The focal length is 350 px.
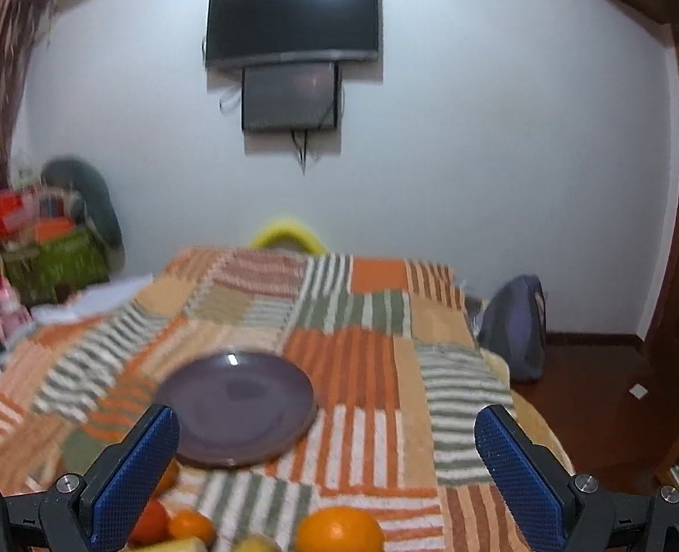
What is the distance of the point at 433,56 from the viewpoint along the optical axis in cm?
124.5

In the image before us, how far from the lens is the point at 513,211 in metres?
1.442

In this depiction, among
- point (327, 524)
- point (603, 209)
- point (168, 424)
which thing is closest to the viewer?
point (168, 424)

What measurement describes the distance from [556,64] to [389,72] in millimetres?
817

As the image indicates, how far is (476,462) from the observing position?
1.022 feet

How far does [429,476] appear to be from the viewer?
29.7 cm

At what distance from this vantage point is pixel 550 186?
4.542ft

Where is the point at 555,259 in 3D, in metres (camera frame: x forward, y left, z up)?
(1.497, -1.062, 0.107)

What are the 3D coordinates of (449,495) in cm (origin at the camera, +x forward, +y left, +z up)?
(27.1, -10.7, -20.3)

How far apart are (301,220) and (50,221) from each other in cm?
119.7

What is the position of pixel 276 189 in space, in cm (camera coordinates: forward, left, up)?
(148.0, 26.8, 38.2)

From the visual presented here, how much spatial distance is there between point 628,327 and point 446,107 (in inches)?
65.56

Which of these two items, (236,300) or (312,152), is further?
(312,152)

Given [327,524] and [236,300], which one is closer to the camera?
[327,524]

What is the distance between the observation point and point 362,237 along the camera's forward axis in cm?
153.5

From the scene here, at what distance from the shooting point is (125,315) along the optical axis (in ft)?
1.718

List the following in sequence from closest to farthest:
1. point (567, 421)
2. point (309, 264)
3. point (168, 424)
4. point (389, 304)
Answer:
point (168, 424)
point (389, 304)
point (309, 264)
point (567, 421)

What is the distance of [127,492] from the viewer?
0.212 feet

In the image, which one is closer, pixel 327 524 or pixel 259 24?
pixel 327 524

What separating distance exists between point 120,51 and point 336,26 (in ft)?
3.601

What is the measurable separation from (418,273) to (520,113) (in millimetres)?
1121

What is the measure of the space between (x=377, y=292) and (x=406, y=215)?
90.5cm

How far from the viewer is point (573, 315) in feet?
5.224
